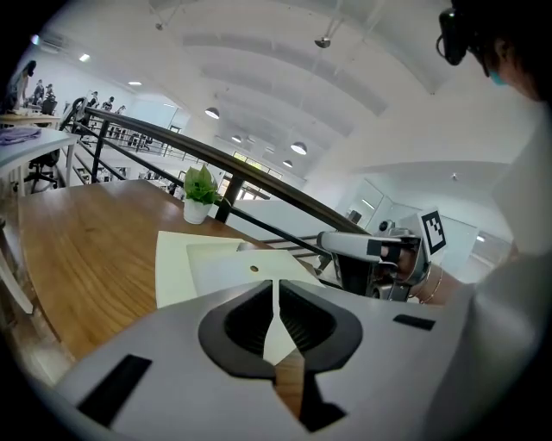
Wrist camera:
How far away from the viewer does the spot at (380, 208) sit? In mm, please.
3185
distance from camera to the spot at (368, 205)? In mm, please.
3236
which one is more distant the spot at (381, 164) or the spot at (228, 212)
spot at (381, 164)
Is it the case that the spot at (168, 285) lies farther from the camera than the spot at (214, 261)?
no
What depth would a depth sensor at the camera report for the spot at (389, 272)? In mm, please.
144
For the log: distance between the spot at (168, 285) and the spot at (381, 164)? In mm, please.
2708
